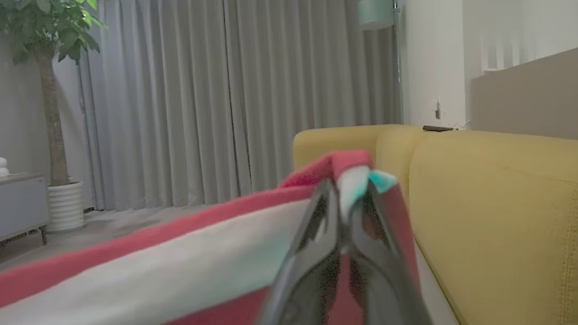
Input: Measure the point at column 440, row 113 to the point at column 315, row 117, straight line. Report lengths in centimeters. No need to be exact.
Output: around 161 cm
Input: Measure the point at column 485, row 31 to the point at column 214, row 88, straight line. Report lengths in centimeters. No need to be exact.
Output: around 258 cm
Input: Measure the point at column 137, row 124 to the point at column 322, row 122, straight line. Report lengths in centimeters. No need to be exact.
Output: around 167 cm
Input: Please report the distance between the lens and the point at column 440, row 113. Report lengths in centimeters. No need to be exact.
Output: around 213 cm
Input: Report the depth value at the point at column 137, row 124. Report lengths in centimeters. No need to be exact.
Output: around 382 cm
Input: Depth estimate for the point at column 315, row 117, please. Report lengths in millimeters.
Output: around 3625 mm
